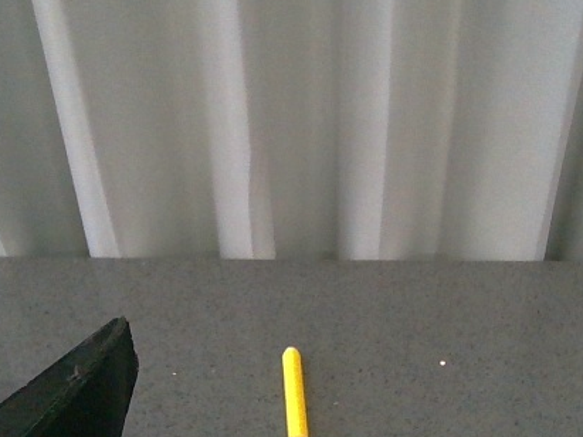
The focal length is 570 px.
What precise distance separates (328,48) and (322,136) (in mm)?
98

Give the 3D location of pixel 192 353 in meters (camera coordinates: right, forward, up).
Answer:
(-0.091, 0.527, -0.125)

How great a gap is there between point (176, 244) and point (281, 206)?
0.155 m

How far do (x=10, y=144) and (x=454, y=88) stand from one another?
1.610 ft

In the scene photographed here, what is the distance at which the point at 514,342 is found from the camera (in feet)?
1.722

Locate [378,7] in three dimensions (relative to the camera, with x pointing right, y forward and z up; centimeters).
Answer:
(8.0, 51.5, 19.4)

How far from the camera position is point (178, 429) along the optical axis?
1.484ft

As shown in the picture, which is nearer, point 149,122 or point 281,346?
point 281,346

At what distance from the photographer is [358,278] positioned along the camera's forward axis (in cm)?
62.5

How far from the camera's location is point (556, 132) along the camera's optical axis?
0.566 m

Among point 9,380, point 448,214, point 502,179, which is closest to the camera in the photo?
point 9,380

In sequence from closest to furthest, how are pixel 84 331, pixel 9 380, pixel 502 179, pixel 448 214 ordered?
pixel 9 380
pixel 84 331
pixel 502 179
pixel 448 214

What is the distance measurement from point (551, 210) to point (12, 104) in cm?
60.5

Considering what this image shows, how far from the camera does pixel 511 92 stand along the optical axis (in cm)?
56.3

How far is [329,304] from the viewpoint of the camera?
587mm

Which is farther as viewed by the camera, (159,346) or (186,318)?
(186,318)

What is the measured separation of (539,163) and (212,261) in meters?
0.381

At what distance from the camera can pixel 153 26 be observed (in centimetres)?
57.2

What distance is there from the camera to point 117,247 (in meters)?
0.665

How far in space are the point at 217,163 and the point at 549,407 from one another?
1.304 ft

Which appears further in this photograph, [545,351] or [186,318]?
[186,318]

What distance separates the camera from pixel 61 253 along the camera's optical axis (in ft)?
2.424

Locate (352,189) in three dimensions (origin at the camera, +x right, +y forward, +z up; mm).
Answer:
(68, 626, 32)
